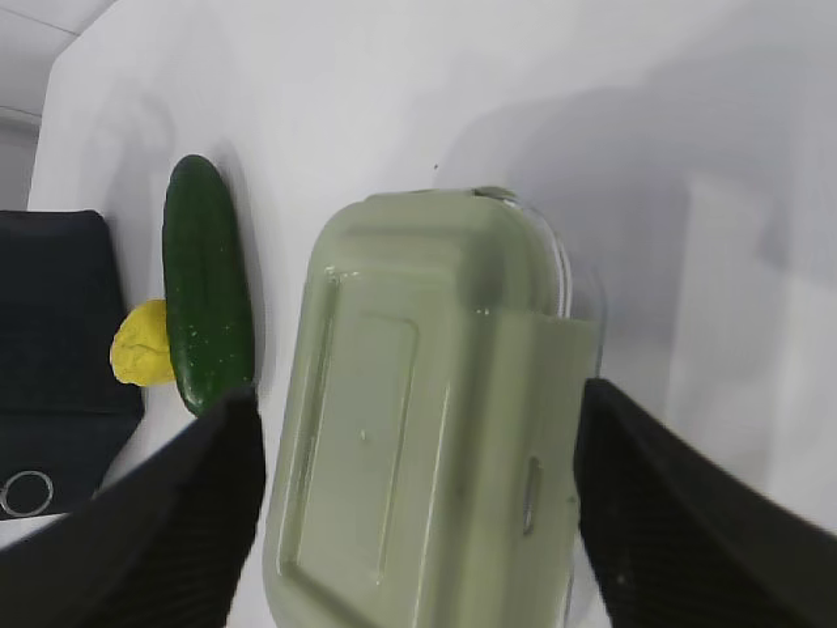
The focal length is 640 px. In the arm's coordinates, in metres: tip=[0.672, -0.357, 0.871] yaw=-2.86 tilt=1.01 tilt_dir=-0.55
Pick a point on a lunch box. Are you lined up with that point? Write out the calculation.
Lunch box: at (432, 419)
Going straight down, the gripper lands at: (544, 428)
Offset right in the image ≈ -0.024 m
Offset up in the image ≈ 0.003 m
Image right, in the arm's axes = (cos(yaw), sin(yaw)) = (cos(-2.86), sin(-2.86)) = (-0.961, -0.278)
Image up, in the arm's axes = (-sin(yaw), cos(yaw)) = (0.278, -0.961)
Move = offset right × image right + offset up × image up = -0.024 × (-0.961, -0.278) + 0.003 × (0.278, -0.961) = (0.024, 0.004) m
New position = tip + move = (0.672, -0.357) + (0.024, 0.004) = (0.696, -0.353) m
Distance to move = √(0.024² + 0.004²) = 0.024 m
Lined up (within 0.02 m)? 0.024 ≥ 0.02, so no
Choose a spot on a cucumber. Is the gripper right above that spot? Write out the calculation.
Cucumber: at (207, 301)
Going straight down, the gripper lands at: (544, 428)
Offset right in the image ≈ -0.232 m
Offset up in the image ≈ 0.076 m
Image right, in the arm's axes = (cos(yaw), sin(yaw)) = (cos(-2.86), sin(-2.86)) = (-0.961, -0.278)
Image up, in the arm's axes = (-sin(yaw), cos(yaw)) = (0.278, -0.961)
Move = offset right × image right + offset up × image up = -0.232 × (-0.961, -0.278) + 0.076 × (0.278, -0.961) = (0.244, -0.009) m
New position = tip + move = (0.672, -0.357) + (0.244, -0.009) = (0.916, -0.366) m
Distance to move = √(0.244² + (-0.009)²) = 0.244 m
Lined up (within 0.02 m)? 0.244 ≥ 0.02, so no
